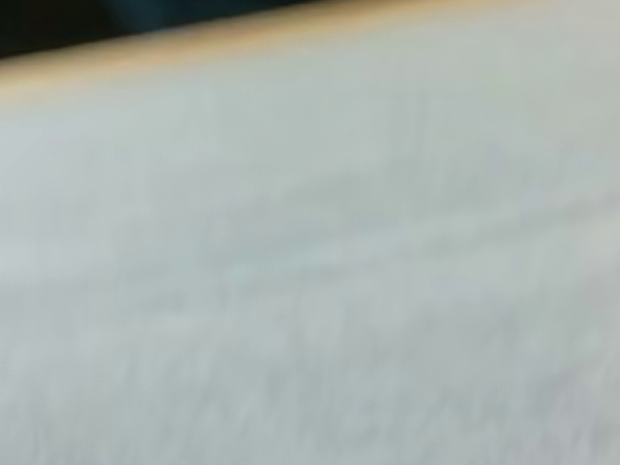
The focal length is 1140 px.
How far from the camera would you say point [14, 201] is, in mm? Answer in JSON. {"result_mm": 699}
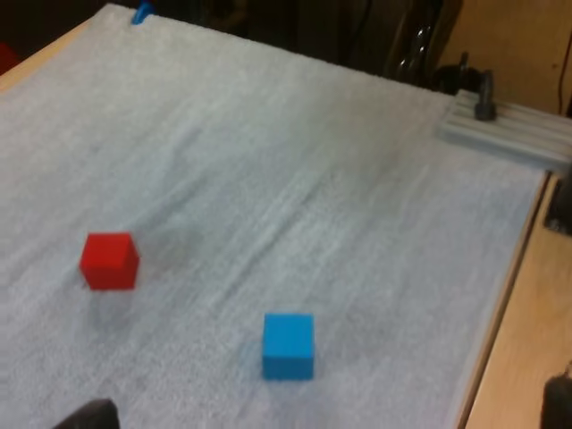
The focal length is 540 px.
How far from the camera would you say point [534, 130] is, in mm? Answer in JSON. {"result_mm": 584}
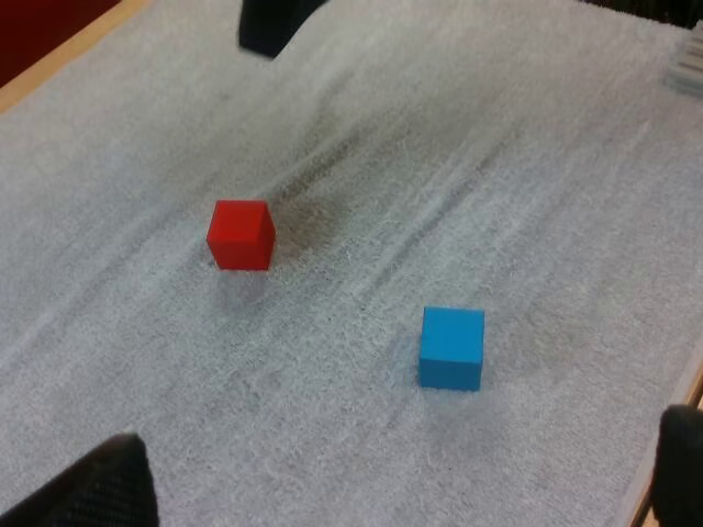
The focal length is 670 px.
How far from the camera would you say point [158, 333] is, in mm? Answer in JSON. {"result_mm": 505}
